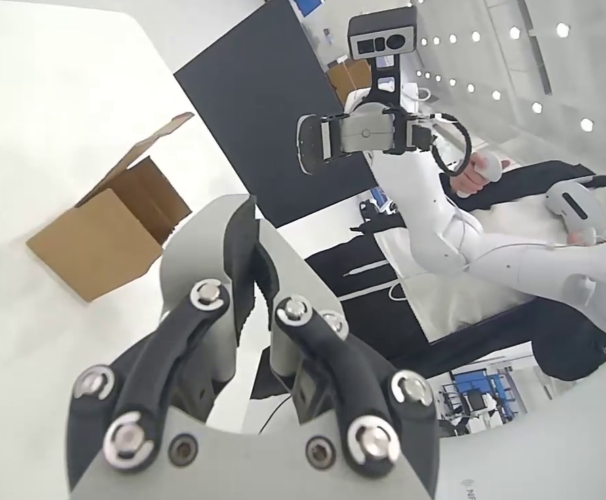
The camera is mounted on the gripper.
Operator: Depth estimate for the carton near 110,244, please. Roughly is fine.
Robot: About 25 centimeters.
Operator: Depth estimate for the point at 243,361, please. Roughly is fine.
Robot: About 49 centimeters.
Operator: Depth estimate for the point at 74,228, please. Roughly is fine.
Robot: About 24 centimeters.
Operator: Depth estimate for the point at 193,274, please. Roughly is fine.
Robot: About 10 centimeters.
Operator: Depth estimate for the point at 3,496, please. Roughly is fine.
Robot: About 18 centimeters.
